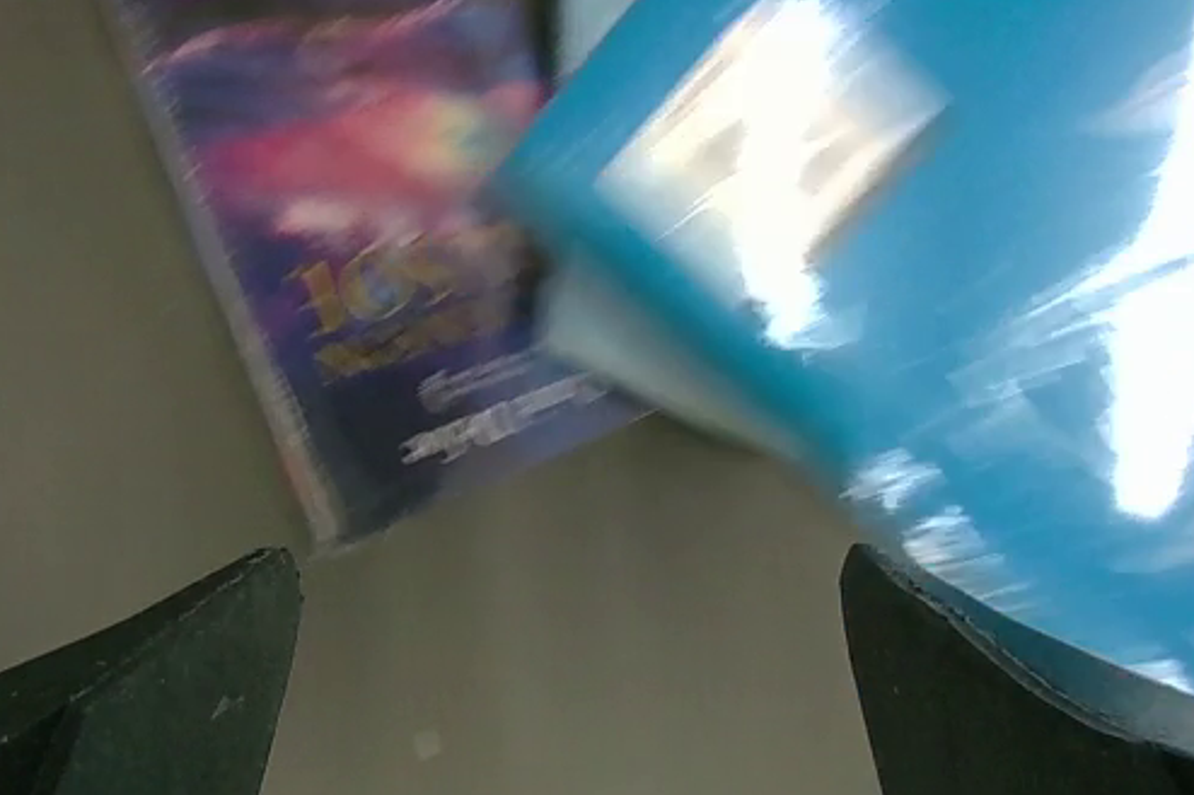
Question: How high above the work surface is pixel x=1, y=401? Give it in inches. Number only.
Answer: 0

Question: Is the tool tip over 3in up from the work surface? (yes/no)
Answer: Yes

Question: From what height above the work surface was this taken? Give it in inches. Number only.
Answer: 10

